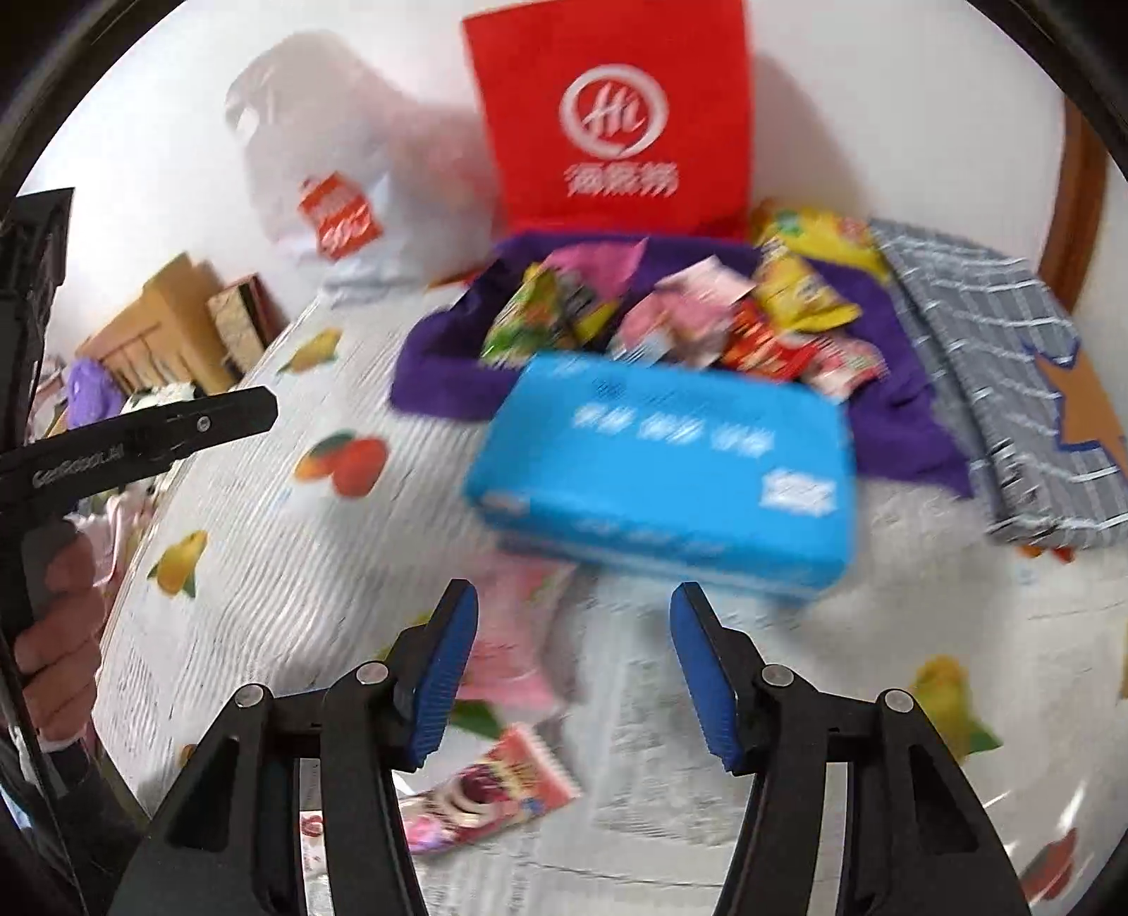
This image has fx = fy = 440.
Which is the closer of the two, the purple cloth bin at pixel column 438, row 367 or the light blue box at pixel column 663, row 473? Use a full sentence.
Between the purple cloth bin at pixel column 438, row 367 and the light blue box at pixel column 663, row 473, the one closer to the camera is the light blue box.
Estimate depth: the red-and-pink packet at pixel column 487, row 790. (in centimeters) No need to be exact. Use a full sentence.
The camera is separated from the red-and-pink packet at pixel column 487, row 790 by 13 centimeters.
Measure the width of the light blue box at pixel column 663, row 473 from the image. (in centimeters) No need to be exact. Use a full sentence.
Width-wise, the light blue box at pixel column 663, row 473 comes in at 9 centimeters.
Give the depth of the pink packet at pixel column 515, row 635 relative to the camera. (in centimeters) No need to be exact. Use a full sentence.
Along the camera's viewing axis, the pink packet at pixel column 515, row 635 is 17 centimeters out.
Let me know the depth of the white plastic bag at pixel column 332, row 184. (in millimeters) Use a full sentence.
From where the picture was taken, the white plastic bag at pixel column 332, row 184 is about 290 millimeters away.
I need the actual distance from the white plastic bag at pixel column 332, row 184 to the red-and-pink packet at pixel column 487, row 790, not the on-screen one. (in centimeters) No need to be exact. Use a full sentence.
The distance of the white plastic bag at pixel column 332, row 184 from the red-and-pink packet at pixel column 487, row 790 is about 47 centimeters.
